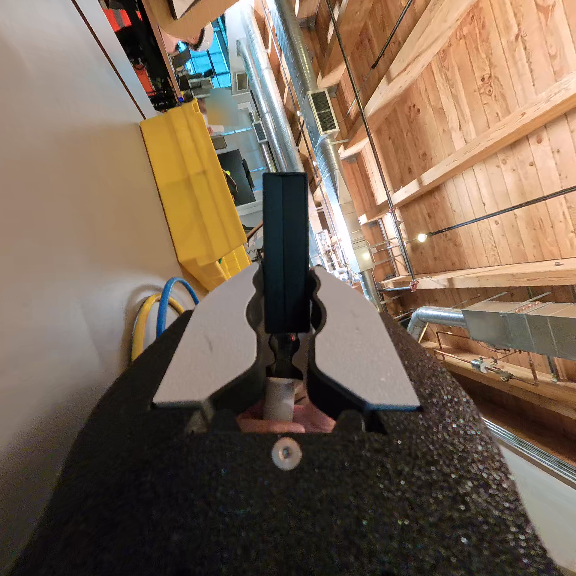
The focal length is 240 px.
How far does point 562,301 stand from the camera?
2.200 metres

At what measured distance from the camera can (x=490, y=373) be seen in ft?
8.972

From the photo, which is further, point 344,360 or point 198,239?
point 198,239

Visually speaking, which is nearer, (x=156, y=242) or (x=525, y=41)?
(x=156, y=242)

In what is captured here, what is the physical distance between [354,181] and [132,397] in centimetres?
509.5

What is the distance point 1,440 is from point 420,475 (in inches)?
4.48

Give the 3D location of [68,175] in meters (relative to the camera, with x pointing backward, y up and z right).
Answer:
(-0.152, 0.071, -0.138)

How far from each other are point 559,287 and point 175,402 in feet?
10.697

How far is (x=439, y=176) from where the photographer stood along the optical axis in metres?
2.557

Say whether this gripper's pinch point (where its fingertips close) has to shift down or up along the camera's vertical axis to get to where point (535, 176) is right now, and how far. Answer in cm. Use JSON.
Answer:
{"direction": "up", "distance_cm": 96.7}

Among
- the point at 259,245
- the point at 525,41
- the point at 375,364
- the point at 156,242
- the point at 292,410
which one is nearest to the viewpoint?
the point at 375,364

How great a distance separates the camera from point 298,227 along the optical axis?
11.9 cm

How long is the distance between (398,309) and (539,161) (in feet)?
9.578

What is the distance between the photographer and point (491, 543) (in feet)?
0.126

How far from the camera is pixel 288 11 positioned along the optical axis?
3706mm

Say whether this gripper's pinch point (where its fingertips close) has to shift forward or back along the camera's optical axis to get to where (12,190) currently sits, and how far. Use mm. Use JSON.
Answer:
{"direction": "back", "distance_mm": 37}

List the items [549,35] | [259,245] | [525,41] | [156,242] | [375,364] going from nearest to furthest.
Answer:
[375,364], [156,242], [549,35], [525,41], [259,245]

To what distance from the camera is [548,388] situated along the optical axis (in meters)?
2.296

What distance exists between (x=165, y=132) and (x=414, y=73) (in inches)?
142.28

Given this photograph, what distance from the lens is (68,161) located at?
15.7cm

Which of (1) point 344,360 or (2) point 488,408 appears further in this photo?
(2) point 488,408

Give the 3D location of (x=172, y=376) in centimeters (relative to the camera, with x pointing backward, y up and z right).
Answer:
(-6.8, -2.5, -3.3)

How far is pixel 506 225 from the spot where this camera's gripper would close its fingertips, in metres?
3.282

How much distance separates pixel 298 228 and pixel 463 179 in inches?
136.92

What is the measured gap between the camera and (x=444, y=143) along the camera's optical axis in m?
2.797

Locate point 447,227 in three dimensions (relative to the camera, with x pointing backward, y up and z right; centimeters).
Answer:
(-306.1, 76.2, 202.0)

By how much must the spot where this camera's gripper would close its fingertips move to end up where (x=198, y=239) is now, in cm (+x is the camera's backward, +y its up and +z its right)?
(-20.9, 6.0, -13.0)
